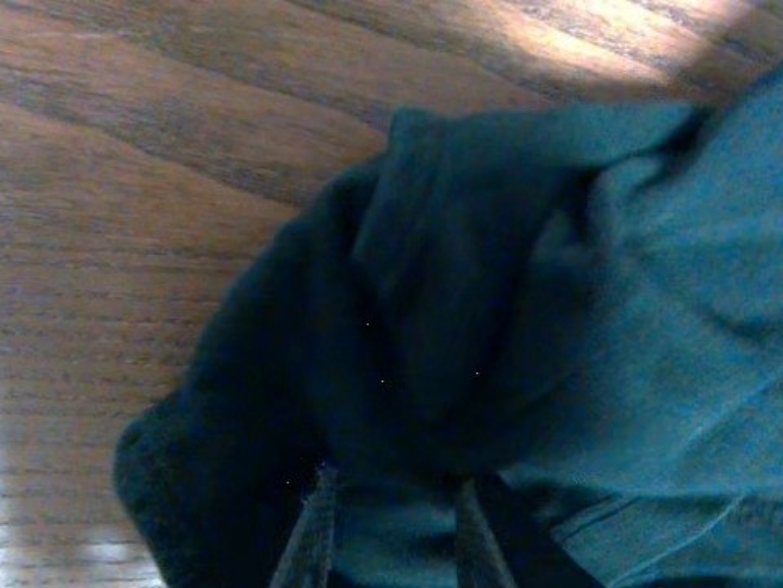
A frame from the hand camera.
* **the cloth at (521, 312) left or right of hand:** Right.
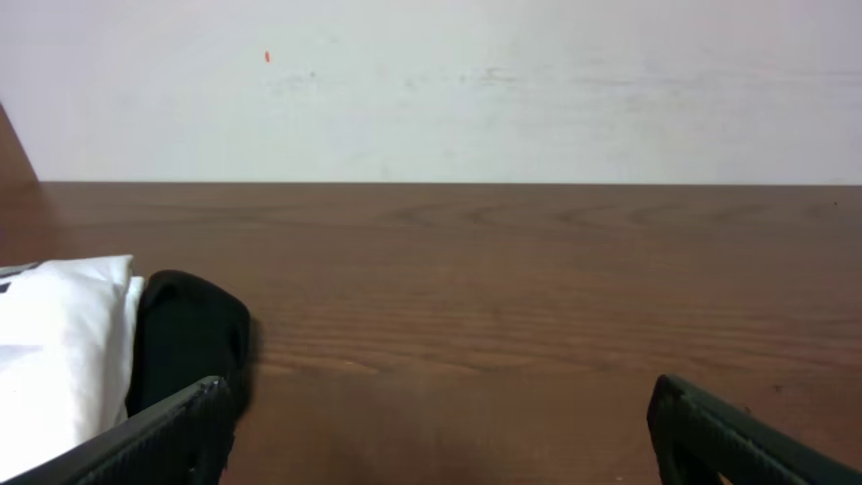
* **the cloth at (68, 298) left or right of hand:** Left.
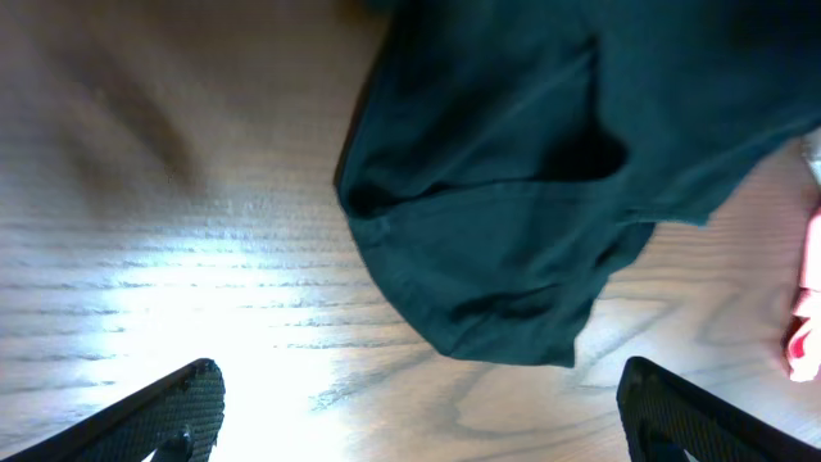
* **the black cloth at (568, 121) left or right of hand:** Right.
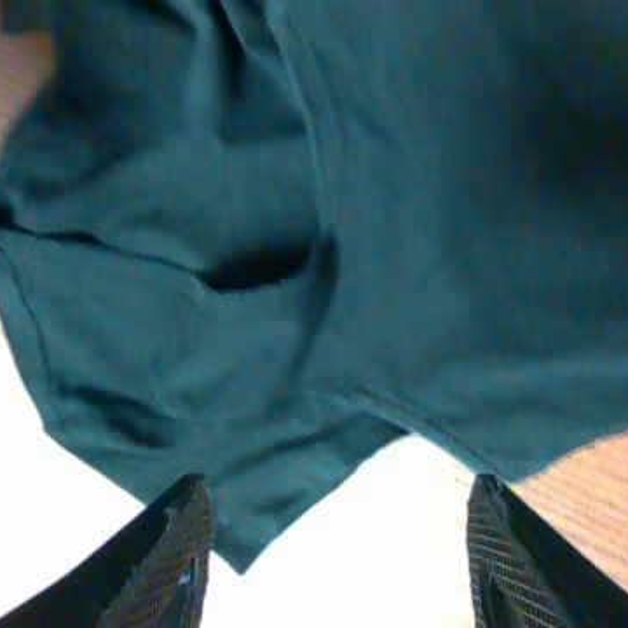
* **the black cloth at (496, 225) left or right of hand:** Right.
